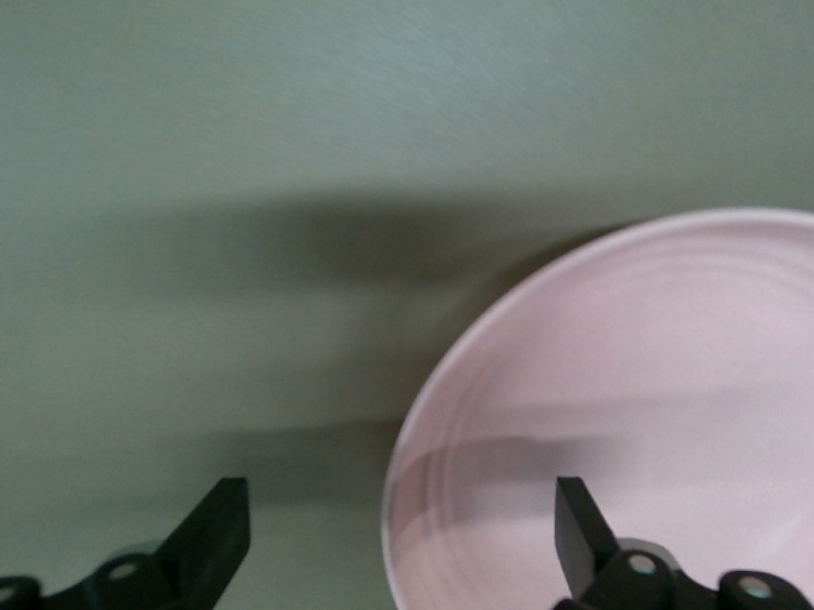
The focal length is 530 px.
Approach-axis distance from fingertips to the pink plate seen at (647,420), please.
Roughly 1.2 centimeters.
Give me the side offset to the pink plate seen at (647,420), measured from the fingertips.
8.1 centimeters right.
